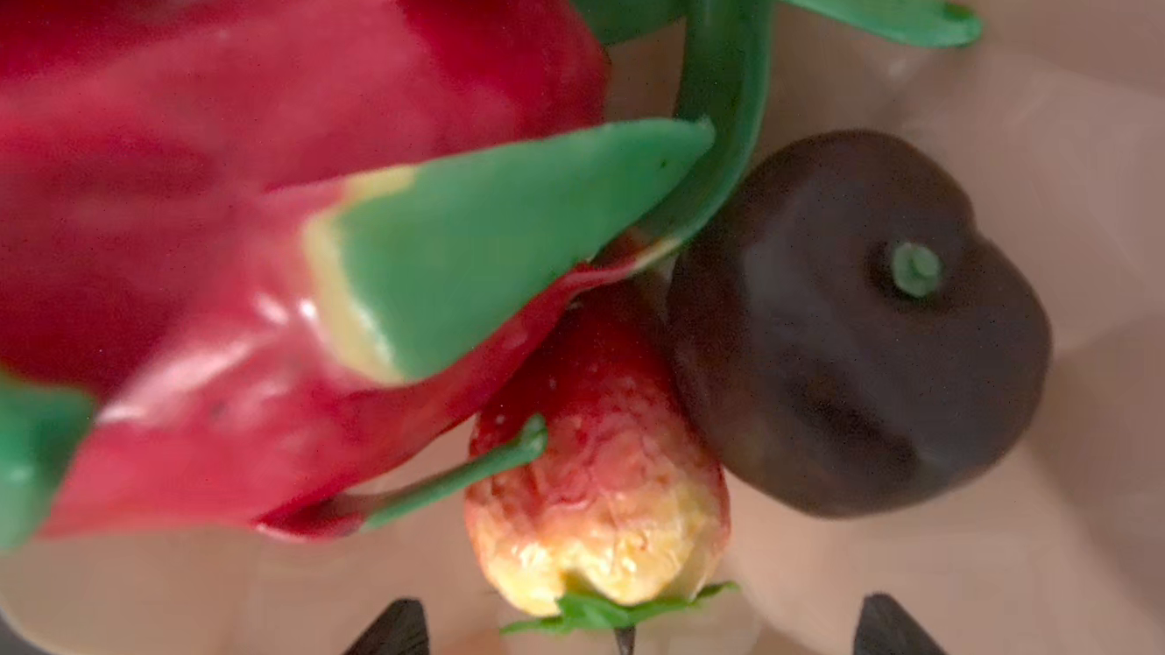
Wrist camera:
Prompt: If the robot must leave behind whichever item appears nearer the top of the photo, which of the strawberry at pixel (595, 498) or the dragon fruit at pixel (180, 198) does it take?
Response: the strawberry

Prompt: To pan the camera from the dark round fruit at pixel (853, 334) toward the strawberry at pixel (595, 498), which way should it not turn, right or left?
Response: right

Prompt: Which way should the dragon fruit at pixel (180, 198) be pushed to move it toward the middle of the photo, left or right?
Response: right

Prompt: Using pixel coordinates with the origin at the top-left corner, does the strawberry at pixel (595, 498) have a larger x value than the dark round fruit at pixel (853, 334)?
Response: no

